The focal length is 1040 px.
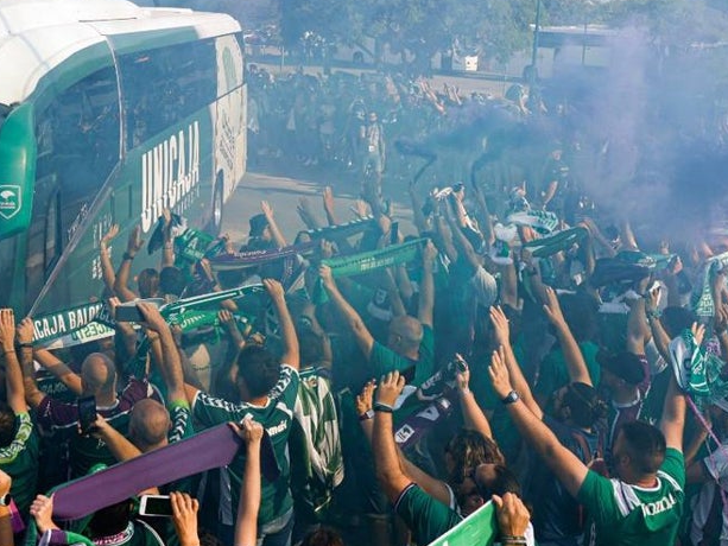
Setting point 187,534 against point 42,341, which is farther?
point 42,341

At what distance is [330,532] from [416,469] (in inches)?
41.7

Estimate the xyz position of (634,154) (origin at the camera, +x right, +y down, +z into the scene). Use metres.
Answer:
(4.65, -2.04, 18.08)

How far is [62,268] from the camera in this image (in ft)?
26.1

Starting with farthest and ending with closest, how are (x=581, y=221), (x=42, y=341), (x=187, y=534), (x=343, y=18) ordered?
(x=343, y=18) > (x=581, y=221) > (x=42, y=341) > (x=187, y=534)

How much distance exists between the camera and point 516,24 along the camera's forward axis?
4011 cm

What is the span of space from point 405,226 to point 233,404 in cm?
1298

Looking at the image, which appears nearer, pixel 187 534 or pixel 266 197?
pixel 187 534

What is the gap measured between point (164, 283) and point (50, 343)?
2.21 meters

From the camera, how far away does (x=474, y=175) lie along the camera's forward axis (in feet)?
48.6

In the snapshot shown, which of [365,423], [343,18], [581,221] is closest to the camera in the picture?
[365,423]

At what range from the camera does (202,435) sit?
13.7 ft

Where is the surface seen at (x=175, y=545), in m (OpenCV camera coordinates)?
(-0.80, 1.15, 4.40)

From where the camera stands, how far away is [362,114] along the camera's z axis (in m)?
22.7

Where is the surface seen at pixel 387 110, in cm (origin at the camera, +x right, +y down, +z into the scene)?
(54, -376, 2401)

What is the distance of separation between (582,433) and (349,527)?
219 cm

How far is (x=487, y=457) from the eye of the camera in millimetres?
4271

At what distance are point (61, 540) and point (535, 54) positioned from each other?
112 feet

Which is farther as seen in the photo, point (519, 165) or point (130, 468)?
point (519, 165)

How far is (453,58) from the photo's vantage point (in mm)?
50061

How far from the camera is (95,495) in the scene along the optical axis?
12.8 feet

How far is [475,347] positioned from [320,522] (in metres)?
2.15

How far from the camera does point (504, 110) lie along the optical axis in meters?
21.5
